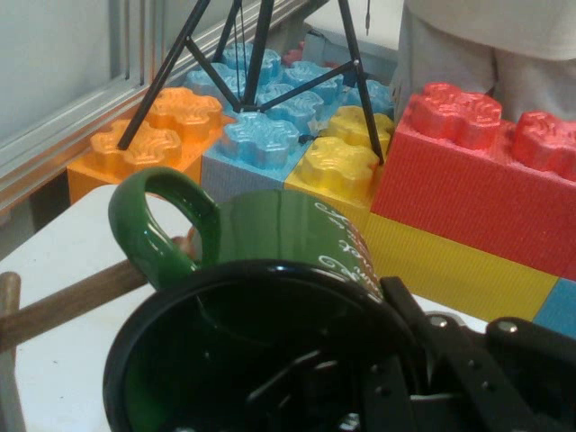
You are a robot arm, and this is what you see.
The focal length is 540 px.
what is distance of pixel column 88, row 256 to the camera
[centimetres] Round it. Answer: 57 cm.
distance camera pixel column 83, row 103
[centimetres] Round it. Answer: It's 91 cm away.
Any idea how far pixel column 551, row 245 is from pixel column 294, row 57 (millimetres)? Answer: About 865 mm apart.
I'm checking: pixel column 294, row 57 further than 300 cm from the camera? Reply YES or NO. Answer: NO
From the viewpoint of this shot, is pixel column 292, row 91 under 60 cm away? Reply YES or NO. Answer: NO
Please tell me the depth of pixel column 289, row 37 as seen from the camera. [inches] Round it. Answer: Close to 67 in.
